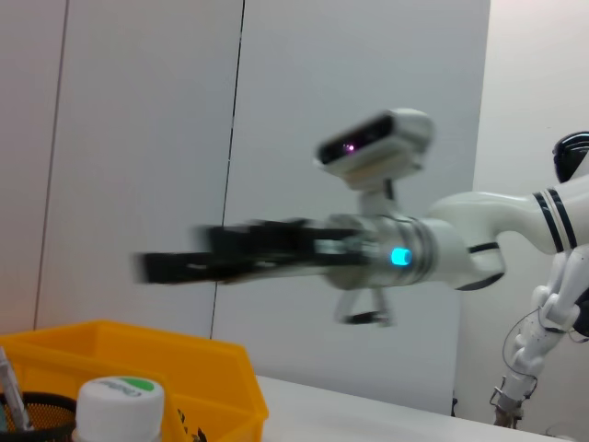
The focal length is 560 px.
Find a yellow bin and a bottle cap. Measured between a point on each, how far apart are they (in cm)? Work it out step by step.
Yellow bin: pixel (138, 354), depth ≈ 60.9 cm
Bottle cap: pixel (119, 398), depth ≈ 20.3 cm
Offset across the image ≈ 12.8 cm
Depth offset = 60.9 - 20.3 = 40.6 cm
Distance = √(offset across the image² + depth offset²) = √(12.8² + 40.6²) = 42.6 cm
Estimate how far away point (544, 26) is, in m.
2.25
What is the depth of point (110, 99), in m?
0.65
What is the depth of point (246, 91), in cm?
94.9
